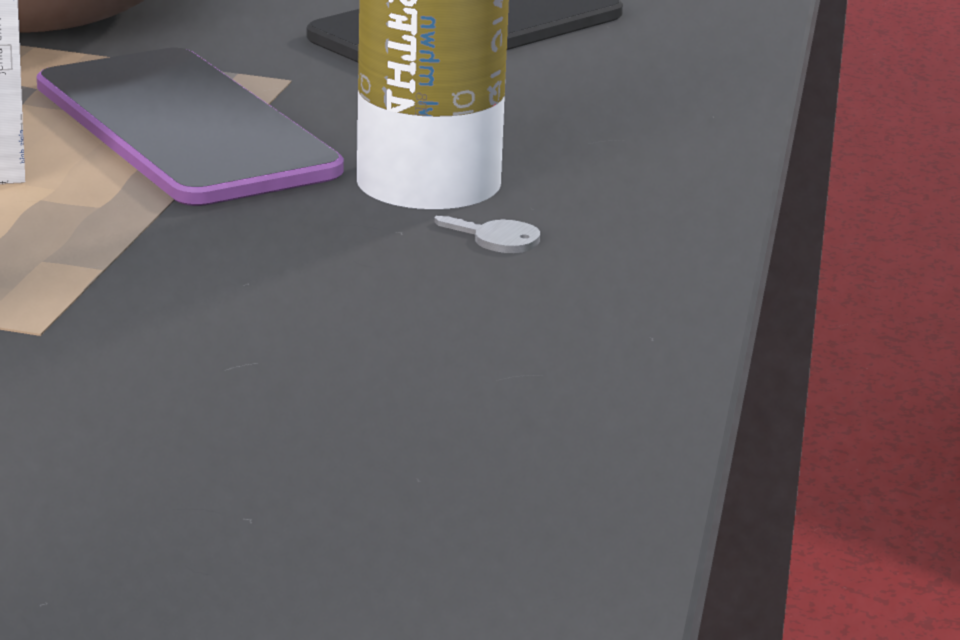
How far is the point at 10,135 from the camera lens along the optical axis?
1041 millimetres

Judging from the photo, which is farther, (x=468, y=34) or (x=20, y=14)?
(x=20, y=14)

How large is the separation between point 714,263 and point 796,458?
31.48 inches

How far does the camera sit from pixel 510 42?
121.8 centimetres

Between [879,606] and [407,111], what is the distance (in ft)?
4.739

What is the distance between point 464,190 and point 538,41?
20.8cm

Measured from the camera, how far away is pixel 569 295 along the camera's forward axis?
0.974 m

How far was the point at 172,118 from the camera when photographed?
3.610 ft

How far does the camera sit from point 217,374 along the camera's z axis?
0.904 metres

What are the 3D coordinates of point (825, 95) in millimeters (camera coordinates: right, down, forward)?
(224, -146, 1672)

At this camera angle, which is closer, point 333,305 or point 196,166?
point 333,305

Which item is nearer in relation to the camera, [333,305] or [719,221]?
[333,305]

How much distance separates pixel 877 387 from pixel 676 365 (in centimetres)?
188.9

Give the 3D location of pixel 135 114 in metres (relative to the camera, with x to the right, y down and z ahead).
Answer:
(-0.148, -0.088, 1.103)

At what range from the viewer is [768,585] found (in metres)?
1.833

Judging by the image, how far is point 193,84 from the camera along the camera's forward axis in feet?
3.735

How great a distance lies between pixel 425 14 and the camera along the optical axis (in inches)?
39.72
